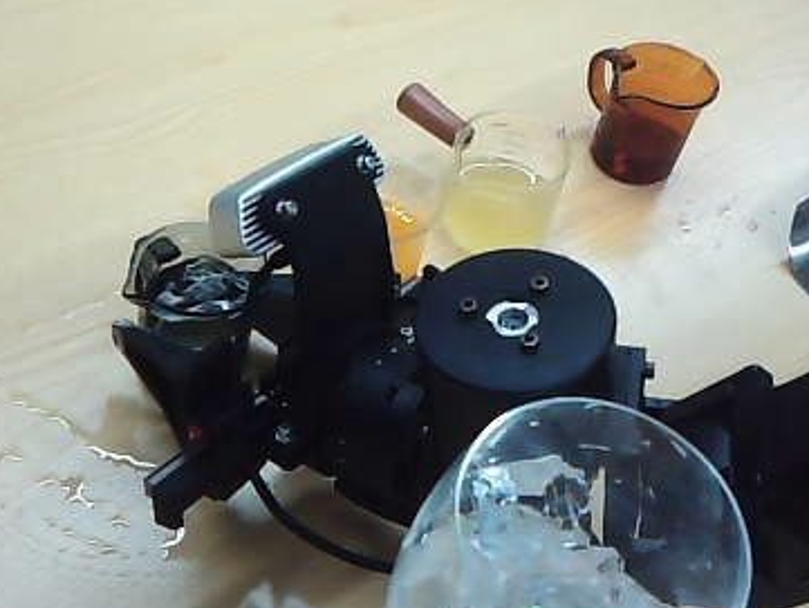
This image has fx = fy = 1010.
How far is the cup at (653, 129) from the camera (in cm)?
58.1
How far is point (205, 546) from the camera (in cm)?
41.6
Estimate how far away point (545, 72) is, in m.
0.657
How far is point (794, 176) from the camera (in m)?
0.612
